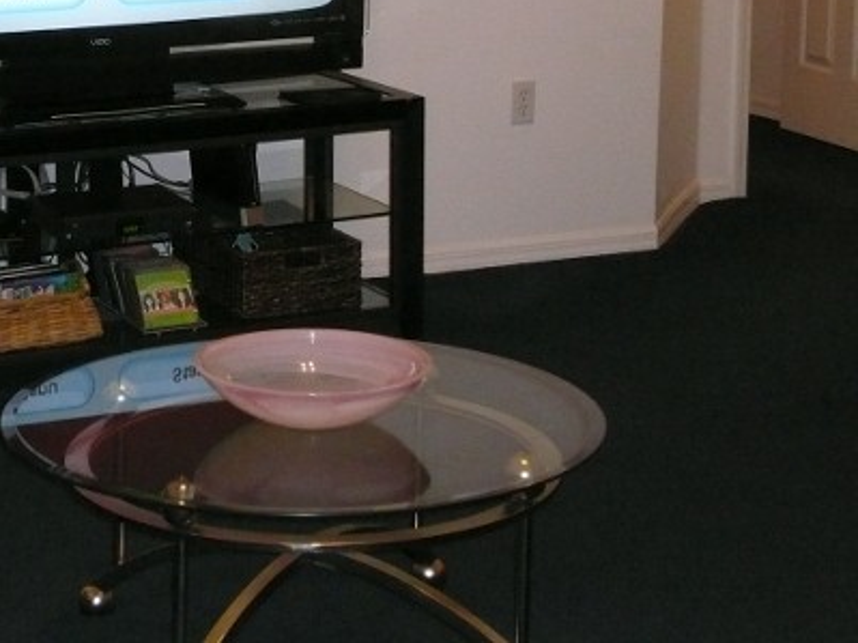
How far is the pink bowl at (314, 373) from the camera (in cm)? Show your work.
Opposite edges: (196, 369), (433, 369)
Physical size ≈ 36.2 cm
Apparent size = 433 - 196 = 237 px
Focal length ≈ 2300 px
Depth = focal length × physical size / apparent size = 2300 × 36.2 / 237 = 351.3 cm
